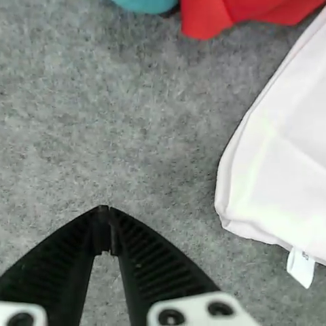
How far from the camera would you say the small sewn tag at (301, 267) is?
155 mm
